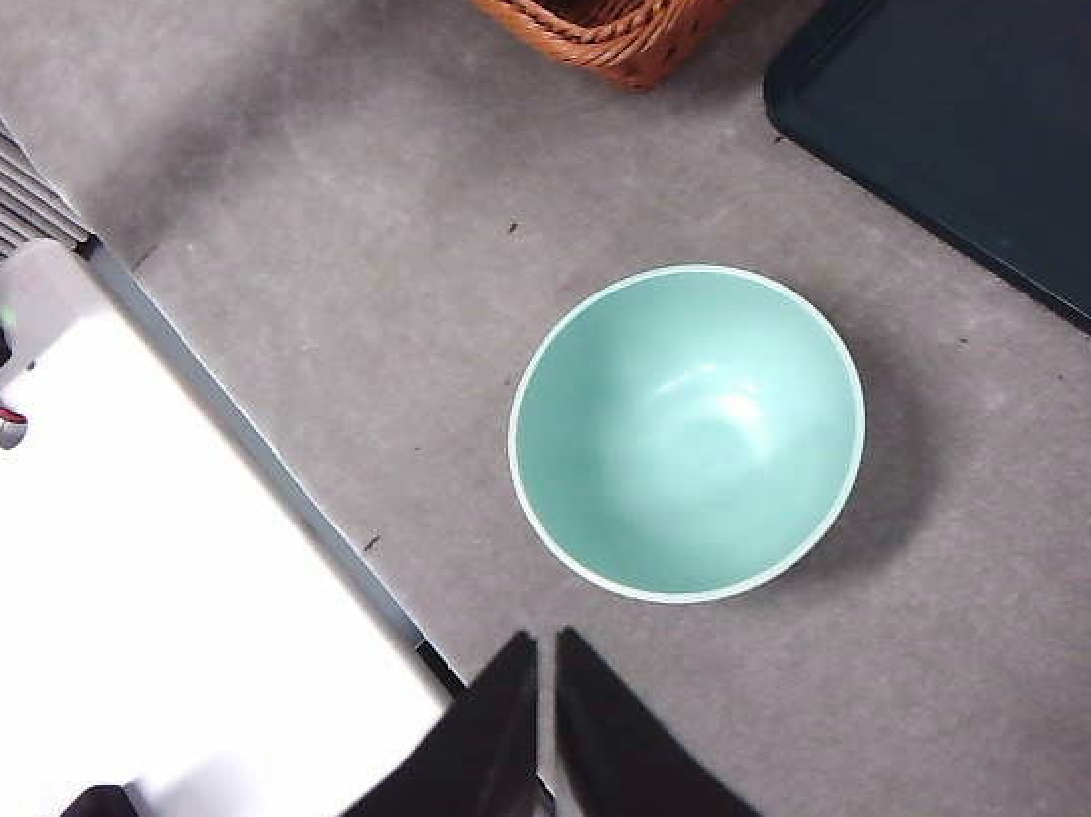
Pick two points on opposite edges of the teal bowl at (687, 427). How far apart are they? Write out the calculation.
Physical size ≈ 12.5 cm
Edge pixels: (510, 433), (861, 433)
Apparent size = 861 - 510 = 351 px
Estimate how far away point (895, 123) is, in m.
0.366
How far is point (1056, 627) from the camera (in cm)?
29.5
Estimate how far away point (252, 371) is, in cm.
43.5
